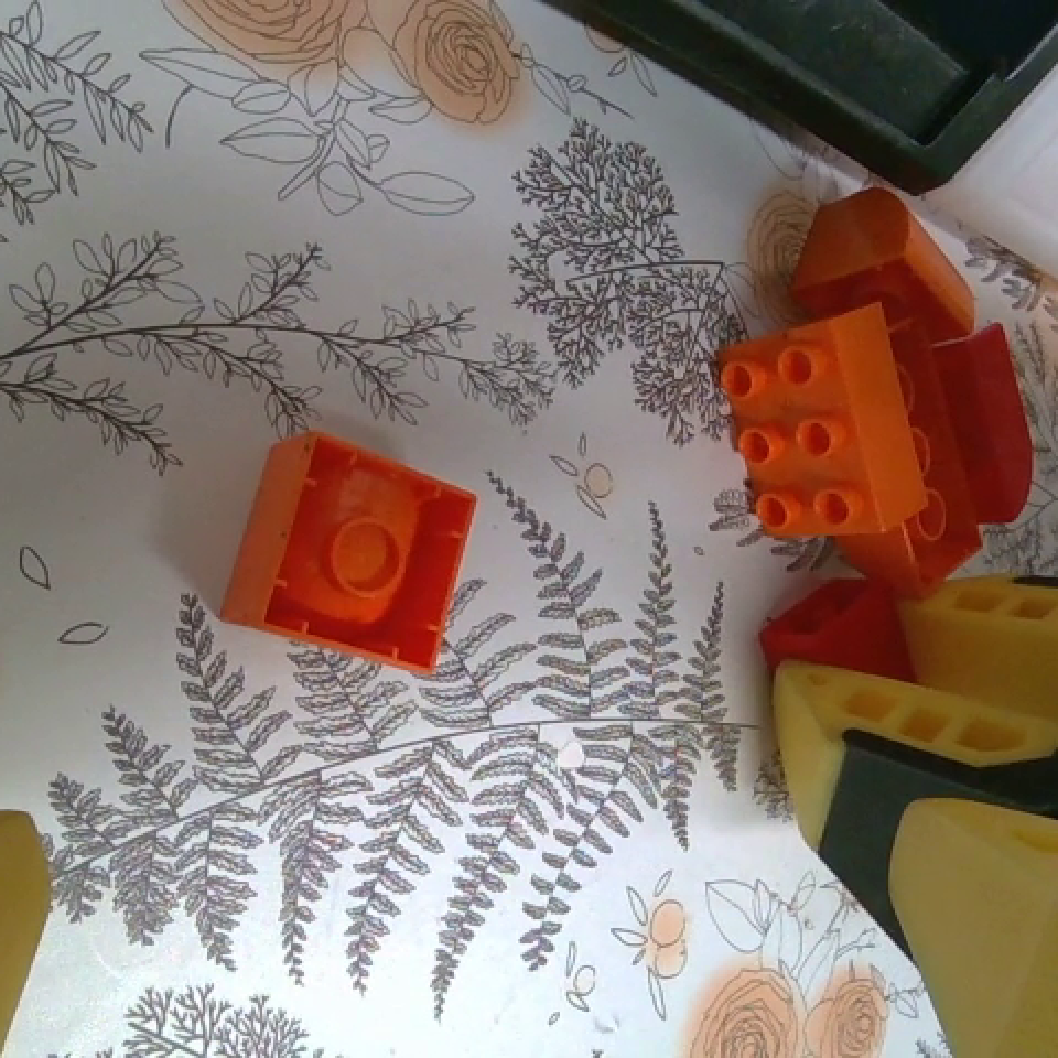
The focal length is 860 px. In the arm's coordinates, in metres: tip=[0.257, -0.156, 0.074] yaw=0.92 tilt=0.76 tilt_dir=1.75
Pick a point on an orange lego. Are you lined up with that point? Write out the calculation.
Orange lego: at (353, 538)
Going straight down, the gripper lands at: (272, 759)
Gap right in the picture: about 0.007 m
Gap up in the picture: about 0.037 m
Picture right, in the arm's axes = (cos(yaw), sin(yaw)) = (cos(0.92), sin(0.92)) = (0.606, 0.796)
Picture up, in the arm's axes = (-sin(yaw), cos(yaw)) = (-0.796, 0.606)
Move = gap right * picture right + gap up * picture up = 0.007 * (0.606, 0.796) + 0.037 * (-0.796, 0.606) = (-0.025, 0.028) m
New position = tip + move = (0.257, -0.156) + (-0.025, 0.028) = (0.232, -0.128) m
Distance to move = sqrt((-0.025)^2 + 0.028^2) = 0.038 m
Lined up (within 0.02 m)? 0.038 >= 0.02, so no
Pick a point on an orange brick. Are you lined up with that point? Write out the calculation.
Orange brick: at (869, 252)
Going straight down, the gripper lands at: (272, 759)
Gap right in the picture: about 0.138 m
Gap up in the picture: about 0.108 m
Picture right, in the arm's axes = (cos(yaw), sin(yaw)) = (cos(0.92), sin(0.92)) = (0.606, 0.796)
Picture up, in the arm's axes = (-sin(yaw), cos(yaw)) = (-0.796, 0.606)
Move = gap right * picture right + gap up * picture up = 0.138 * (0.606, 0.796) + 0.108 * (-0.796, 0.606) = (-0.002, 0.175) m
New position = tip + move = (0.257, -0.156) + (-0.002, 0.175) = (0.255, 0.019) m
Distance to move = sqrt((-0.002)^2 + 0.175^2) = 0.175 m
Lined up (within 0.02 m)? 0.175 >= 0.02, so no
